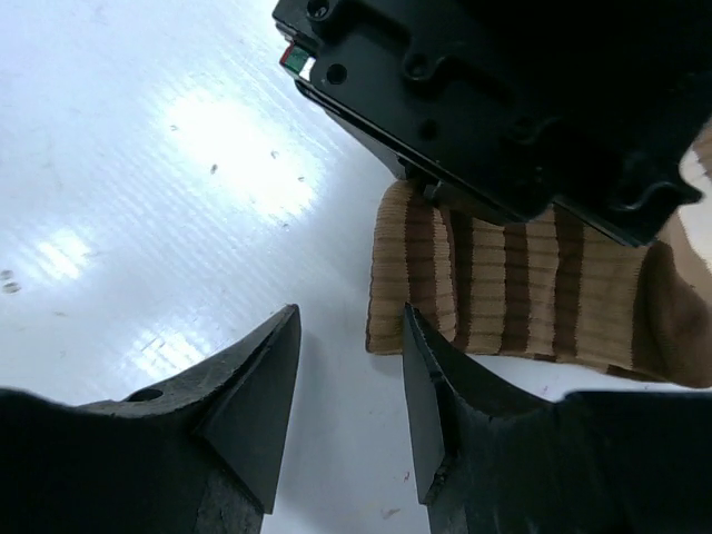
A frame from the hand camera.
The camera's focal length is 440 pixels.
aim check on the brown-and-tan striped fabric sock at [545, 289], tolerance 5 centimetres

no

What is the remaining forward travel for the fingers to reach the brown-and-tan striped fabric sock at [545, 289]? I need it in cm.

2.4 centimetres

